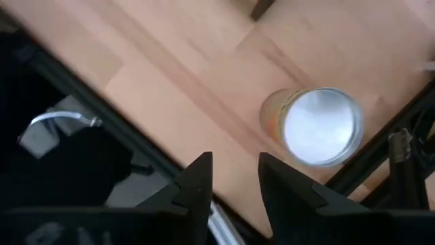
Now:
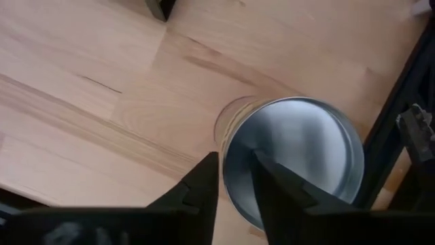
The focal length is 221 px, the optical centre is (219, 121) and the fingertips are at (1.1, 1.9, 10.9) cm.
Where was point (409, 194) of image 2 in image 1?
[380, 194]
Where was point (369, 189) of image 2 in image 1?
[354, 179]
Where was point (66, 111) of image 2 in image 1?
[170, 61]
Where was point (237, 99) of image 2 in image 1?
[285, 89]
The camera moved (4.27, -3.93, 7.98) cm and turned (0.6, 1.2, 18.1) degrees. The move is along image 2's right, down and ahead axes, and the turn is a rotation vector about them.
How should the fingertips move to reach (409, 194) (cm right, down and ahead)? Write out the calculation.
Match in image 1: (380, 194)
Lens distortion: small
Without the rotation = (380, 194) rotated by (-0.6, -1.2, -18.1) degrees = (388, 143)
Disparity in y = 143 - 194 = -51 px
Pixels from centre = 143 - 121 = 22 px
Depth = (focal length * move down - pixels from centre * move ahead) / disparity = (221 * (-3.93) - 22 * 7.98) / (-51) = (-868.53 - 175.56) / (-51) = -1044.09 / (-51) = 20.5 cm
Right of the camera: about 17.9 cm
Down from the camera: about 6.9 cm
From the fingertips = (right, down, depth) - fingertips = (17.9, 6.9, 20.5) - (1.1, 1.9, 10.9) = (16.8, 5.0, 9.6) cm
Would the fingertips close on that exact spot? no
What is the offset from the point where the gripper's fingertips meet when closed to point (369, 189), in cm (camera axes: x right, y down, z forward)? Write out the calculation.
Match in image 1: (354, 179)
Lens distortion: small
Without the rotation = (354, 179) rotated by (-0.6, -1.2, -18.1) degrees = (360, 137)
Disparity in y = 137 - 189 = -52 px
Pixels from centre = 137 - 121 = 16 px
Depth = (focal length * move down - pixels from centre * move ahead) / disparity = (221 * (-3.93) - 16 * 7.98) / (-52) = (-868.53 - 127.68) / (-52) = -996.21 / (-52) = 19.2 cm
Right of the camera: about 13.2 cm
Down from the camera: about 6.0 cm
From the fingertips = (right, down, depth) - fingertips = (13.2, 6.0, 19.2) - (1.1, 1.9, 10.9) = (12.1, 4.1, 8.3) cm
Would the fingertips close on that exact spot? no
